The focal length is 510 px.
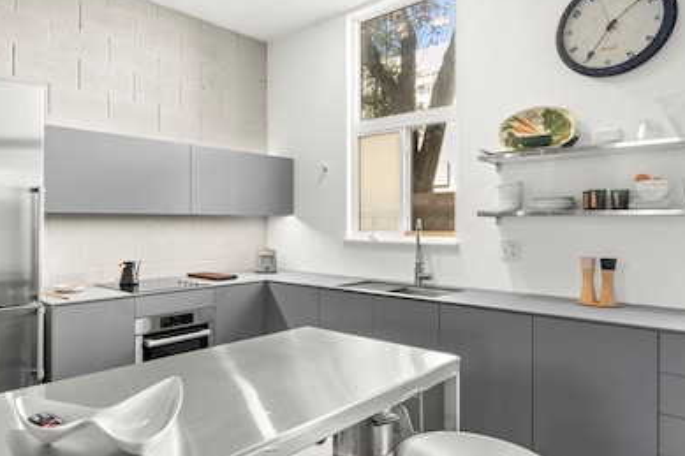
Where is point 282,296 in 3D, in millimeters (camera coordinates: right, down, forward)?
(-465, 512, 3748)

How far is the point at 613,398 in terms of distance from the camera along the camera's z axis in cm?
246

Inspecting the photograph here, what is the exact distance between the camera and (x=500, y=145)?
3396mm

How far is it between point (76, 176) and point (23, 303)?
952 millimetres

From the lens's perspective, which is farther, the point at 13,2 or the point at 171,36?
the point at 171,36

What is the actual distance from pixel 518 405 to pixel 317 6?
313 centimetres

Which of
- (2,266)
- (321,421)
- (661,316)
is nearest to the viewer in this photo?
(321,421)

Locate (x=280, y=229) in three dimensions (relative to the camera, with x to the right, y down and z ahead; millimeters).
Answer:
(-590, 15, 4627)

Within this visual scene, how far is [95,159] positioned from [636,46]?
10.4ft

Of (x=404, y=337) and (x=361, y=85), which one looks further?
(x=361, y=85)

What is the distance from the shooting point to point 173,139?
3883mm

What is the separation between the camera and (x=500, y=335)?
276 centimetres

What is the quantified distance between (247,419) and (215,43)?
150 inches

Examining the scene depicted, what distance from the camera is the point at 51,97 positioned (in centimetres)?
308

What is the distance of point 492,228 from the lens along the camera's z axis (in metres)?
3.44

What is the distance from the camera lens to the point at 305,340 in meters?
1.92

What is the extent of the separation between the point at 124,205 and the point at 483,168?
240 cm

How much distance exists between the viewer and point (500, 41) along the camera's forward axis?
3.41 metres

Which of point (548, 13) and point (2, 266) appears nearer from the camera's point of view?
point (2, 266)

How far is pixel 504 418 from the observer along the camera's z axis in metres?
2.75

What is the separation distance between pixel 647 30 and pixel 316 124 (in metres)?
2.31

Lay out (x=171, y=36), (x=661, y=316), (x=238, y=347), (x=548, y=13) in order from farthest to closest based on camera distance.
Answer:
(x=171, y=36)
(x=548, y=13)
(x=661, y=316)
(x=238, y=347)

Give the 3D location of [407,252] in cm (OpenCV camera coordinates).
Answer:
(45, 18, 384)
